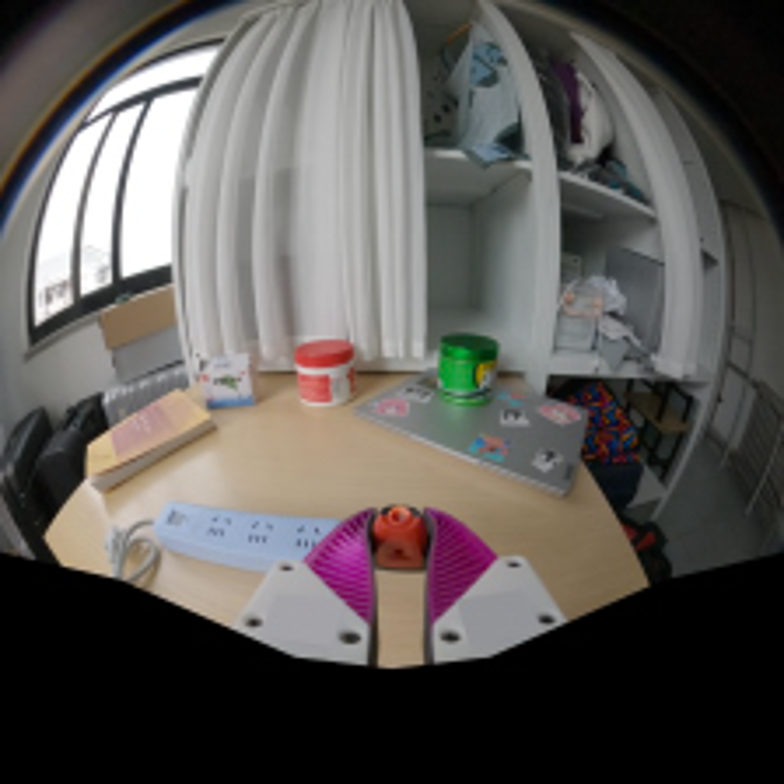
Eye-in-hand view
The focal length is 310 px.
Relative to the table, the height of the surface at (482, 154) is 45 cm.
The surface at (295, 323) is 11 cm above the table.
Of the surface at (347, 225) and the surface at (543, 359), the surface at (347, 225) is higher.
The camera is 22 cm above the table.
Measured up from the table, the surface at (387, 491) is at 0 cm.
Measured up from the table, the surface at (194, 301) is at 19 cm.
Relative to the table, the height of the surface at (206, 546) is 3 cm.
